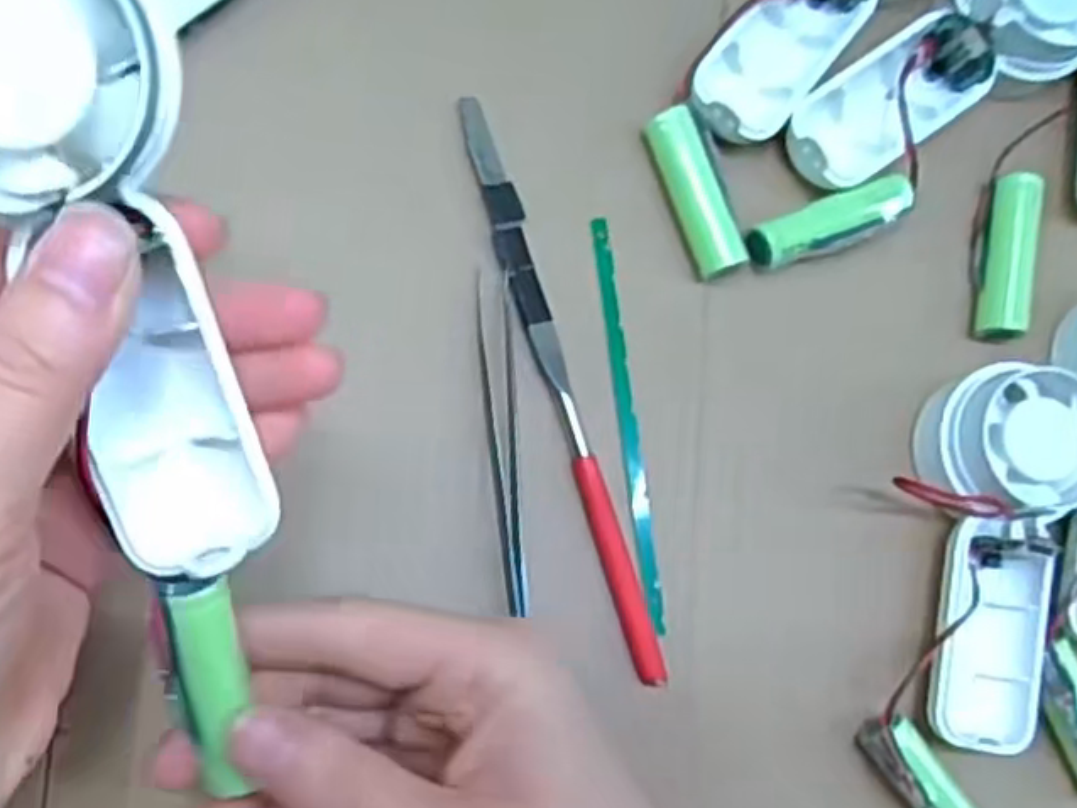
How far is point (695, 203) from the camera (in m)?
0.307
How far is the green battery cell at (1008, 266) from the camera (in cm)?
32.3
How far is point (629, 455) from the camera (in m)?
0.306
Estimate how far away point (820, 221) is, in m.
0.310
